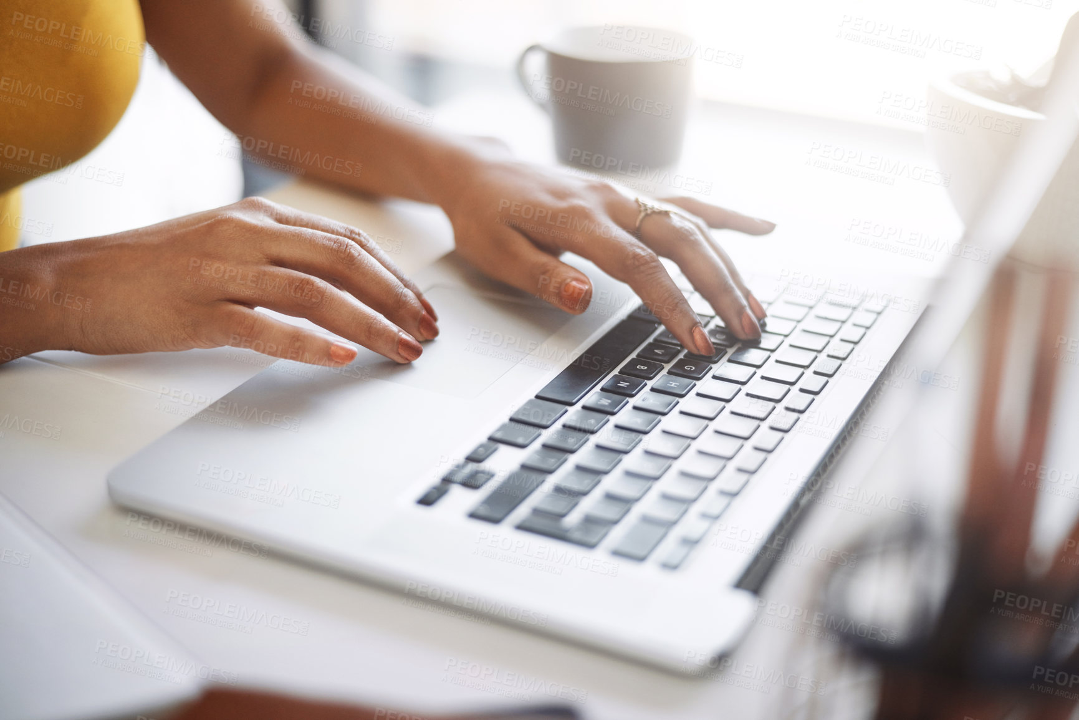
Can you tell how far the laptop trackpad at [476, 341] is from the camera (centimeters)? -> About 58.9 cm
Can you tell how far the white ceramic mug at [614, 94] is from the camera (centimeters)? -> About 73.3 cm
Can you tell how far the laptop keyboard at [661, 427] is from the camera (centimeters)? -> About 50.7 cm
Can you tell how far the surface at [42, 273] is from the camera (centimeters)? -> About 57.4 cm
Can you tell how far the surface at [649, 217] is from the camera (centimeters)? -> About 65.4 cm
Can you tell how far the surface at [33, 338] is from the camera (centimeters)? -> About 56.4 cm
